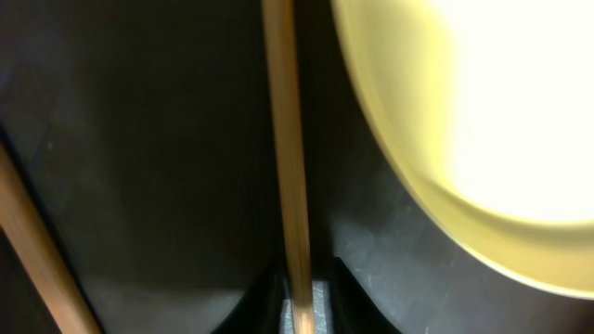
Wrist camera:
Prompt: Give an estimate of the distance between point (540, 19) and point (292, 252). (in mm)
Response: 99 millimeters

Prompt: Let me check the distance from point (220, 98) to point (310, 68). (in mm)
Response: 26 millimeters

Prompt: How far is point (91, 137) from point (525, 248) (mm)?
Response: 135 millimeters

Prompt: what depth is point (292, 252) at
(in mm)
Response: 89 millimeters

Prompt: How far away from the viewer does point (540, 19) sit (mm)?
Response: 86 millimeters

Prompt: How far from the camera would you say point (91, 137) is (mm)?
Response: 81 millimeters

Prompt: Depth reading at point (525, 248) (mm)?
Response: 96 millimeters

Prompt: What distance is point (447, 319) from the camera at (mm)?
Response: 106 millimeters

